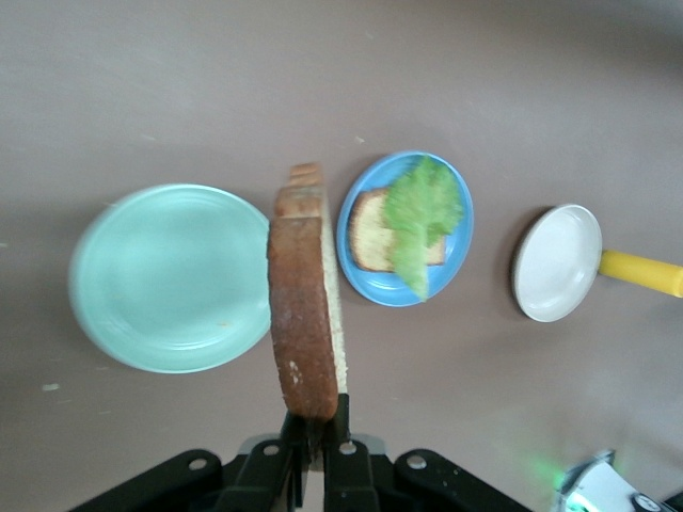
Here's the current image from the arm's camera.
Query: Which is closer: the spot at pixel (95, 254), the spot at pixel (165, 398)?
Result: The spot at pixel (95, 254).
Query: Looking at this photo, what's the depth of the spot at pixel (300, 483)?
Result: 130 mm.
Query: Looking at this photo, what's the depth of the spot at pixel (179, 245)?
Result: 423 mm.
Query: Give me the range from the camera to the spot at pixel (334, 239).
Result: 505 mm.
Query: Guess how far the spot at pixel (498, 88) is from the lens.
Result: 559 mm.
